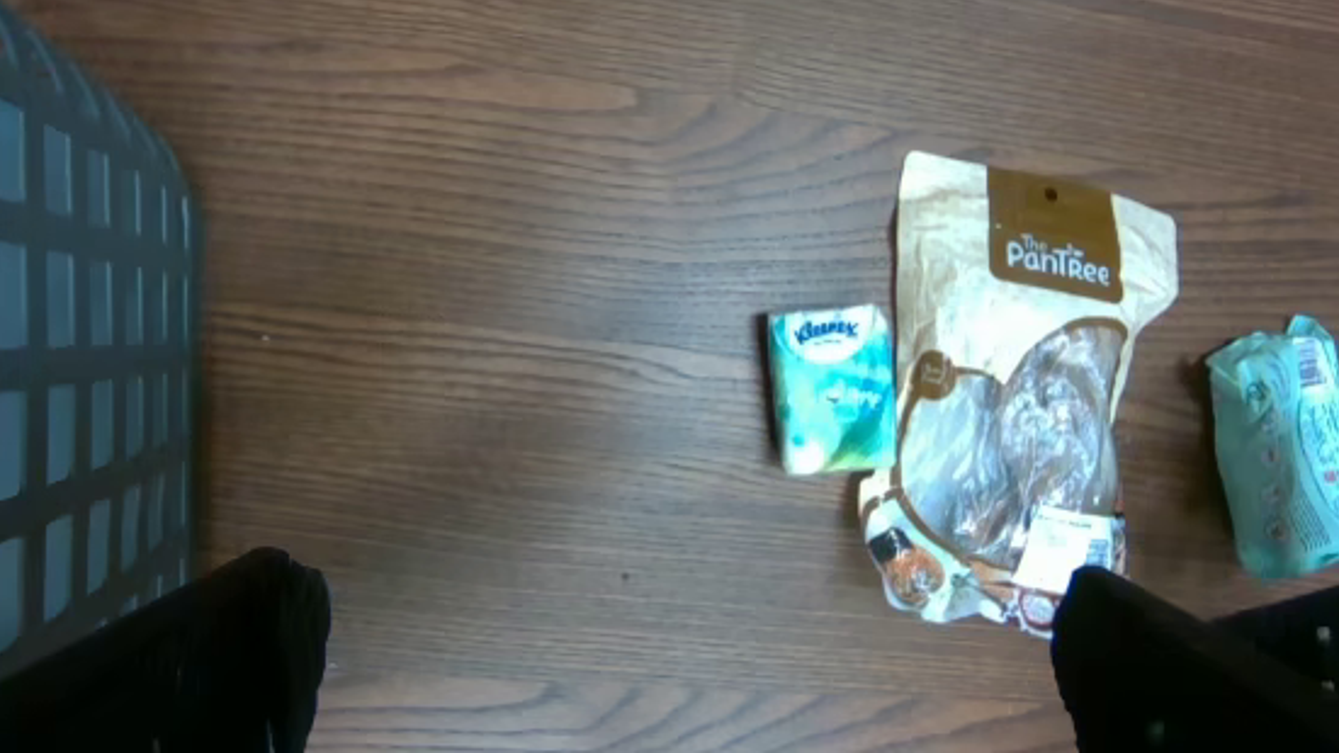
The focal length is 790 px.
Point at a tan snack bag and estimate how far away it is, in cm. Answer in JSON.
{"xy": [1036, 258], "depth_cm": 38.3}
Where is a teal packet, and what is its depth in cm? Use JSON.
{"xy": [1286, 428], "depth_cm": 39.3}
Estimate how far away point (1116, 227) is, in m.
0.401
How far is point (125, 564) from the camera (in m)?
0.261
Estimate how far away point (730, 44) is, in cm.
39.1
